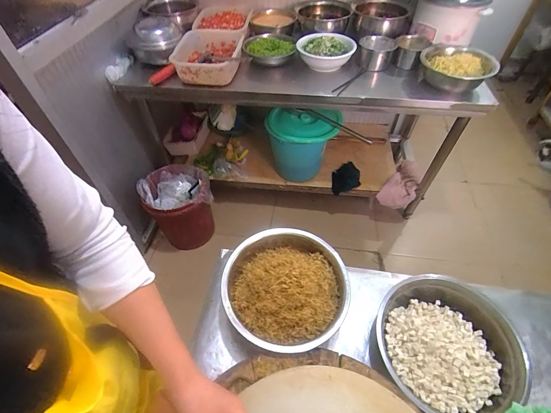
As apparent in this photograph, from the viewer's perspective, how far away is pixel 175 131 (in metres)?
1.612

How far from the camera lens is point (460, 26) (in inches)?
57.61

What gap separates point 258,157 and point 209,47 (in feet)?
2.060

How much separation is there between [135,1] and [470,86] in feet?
4.739

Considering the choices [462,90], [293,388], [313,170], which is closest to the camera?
[293,388]

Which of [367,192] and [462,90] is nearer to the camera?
[462,90]

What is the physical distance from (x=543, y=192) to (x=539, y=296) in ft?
5.873

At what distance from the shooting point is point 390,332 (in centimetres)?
56.7

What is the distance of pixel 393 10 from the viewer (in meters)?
1.509

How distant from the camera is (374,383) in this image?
1.453 feet

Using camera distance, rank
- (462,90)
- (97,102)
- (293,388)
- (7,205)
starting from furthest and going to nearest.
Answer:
(97,102)
(462,90)
(293,388)
(7,205)

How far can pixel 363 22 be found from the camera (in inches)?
57.97

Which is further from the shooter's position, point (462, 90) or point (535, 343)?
point (462, 90)

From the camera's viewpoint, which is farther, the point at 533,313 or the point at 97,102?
the point at 97,102

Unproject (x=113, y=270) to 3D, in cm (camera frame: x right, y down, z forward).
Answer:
(-18.9, 7.4, 34.6)

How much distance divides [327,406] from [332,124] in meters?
1.261

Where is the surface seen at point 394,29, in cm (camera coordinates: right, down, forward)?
(63.3, -94.1, 157.1)

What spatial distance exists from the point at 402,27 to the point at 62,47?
1.611 m

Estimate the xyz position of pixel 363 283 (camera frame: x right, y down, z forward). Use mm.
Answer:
(196, 171, 659)

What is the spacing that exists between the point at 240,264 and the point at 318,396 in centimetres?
29.0

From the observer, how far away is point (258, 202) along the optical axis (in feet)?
6.379

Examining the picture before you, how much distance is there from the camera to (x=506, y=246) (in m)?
1.800

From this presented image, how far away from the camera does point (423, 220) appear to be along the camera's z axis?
183.1cm
